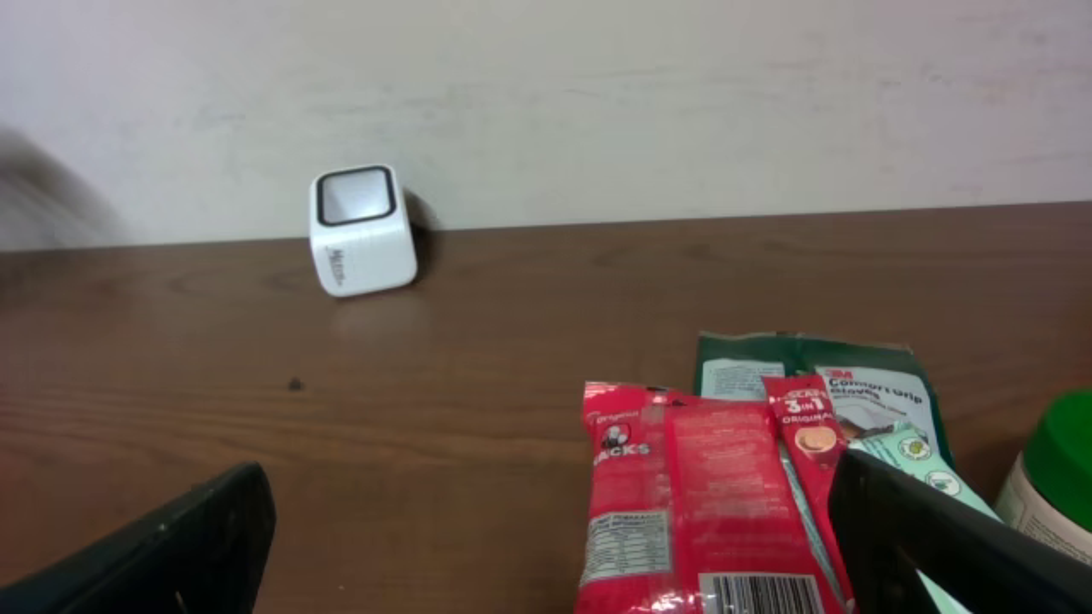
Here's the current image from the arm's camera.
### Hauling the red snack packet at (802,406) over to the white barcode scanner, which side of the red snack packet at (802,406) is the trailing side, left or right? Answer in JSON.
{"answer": "right"}

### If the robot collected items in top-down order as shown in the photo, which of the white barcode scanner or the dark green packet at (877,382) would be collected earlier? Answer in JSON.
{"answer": "the white barcode scanner"}

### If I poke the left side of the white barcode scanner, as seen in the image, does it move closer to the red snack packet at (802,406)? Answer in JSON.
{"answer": "yes"}

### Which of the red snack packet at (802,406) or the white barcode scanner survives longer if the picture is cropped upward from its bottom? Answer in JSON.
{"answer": "the white barcode scanner"}

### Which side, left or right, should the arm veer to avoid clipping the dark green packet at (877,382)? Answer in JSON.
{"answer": "left"}

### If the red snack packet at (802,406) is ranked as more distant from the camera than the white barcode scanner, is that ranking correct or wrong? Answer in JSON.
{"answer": "wrong"}

